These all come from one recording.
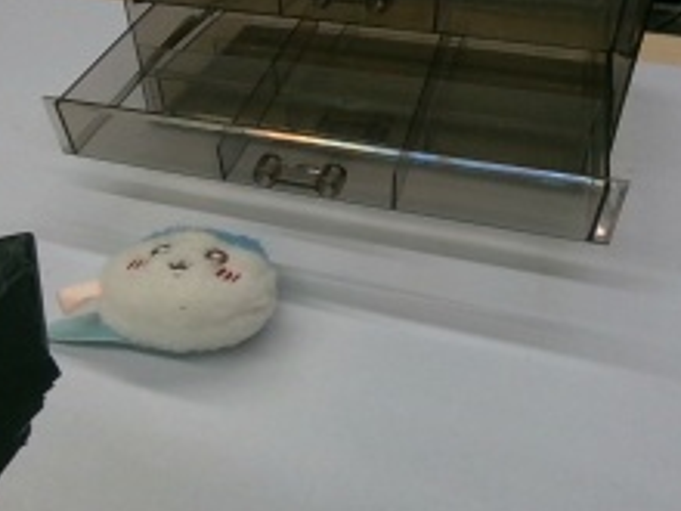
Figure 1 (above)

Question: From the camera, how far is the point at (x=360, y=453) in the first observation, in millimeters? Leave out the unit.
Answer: 222

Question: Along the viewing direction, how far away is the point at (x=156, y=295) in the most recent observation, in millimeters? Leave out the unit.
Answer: 228

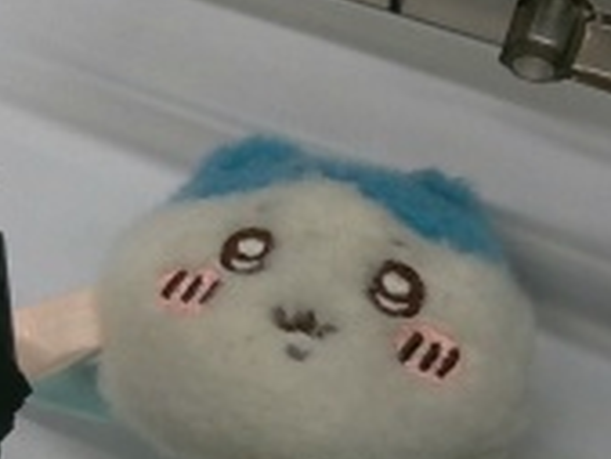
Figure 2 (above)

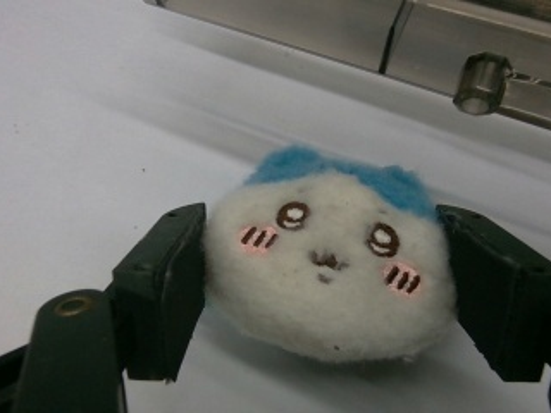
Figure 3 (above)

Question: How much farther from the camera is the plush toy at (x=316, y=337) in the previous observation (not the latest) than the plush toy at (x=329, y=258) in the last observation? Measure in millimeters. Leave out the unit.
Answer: 30

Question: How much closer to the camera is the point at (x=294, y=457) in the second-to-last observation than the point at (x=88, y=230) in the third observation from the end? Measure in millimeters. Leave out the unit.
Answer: 201

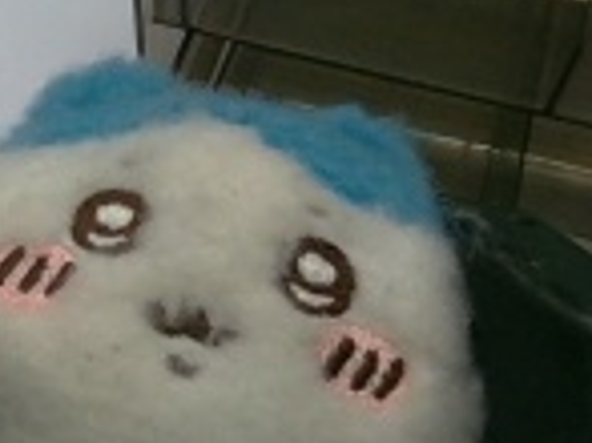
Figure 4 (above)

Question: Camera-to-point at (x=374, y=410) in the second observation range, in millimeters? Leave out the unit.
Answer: 101

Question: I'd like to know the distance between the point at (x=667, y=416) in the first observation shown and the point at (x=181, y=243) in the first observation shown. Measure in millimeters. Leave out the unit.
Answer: 177

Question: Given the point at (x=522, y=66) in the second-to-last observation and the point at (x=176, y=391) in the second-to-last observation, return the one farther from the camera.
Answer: point at (x=176, y=391) in the second-to-last observation

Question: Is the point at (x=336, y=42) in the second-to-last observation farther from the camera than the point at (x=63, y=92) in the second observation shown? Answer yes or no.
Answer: No.

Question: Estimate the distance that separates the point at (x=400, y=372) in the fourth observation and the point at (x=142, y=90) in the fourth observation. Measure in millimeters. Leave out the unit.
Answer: 35

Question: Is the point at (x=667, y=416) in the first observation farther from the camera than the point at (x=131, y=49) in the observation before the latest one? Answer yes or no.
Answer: Yes.

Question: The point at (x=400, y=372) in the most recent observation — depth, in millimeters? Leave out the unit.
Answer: 76

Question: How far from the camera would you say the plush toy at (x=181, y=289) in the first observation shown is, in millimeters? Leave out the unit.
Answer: 228

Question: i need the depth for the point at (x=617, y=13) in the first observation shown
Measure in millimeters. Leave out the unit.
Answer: 258

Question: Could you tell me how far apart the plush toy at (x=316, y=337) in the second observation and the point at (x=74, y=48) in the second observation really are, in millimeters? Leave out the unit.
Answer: 97

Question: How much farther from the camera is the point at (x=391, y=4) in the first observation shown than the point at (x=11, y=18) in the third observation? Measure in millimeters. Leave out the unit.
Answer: 109

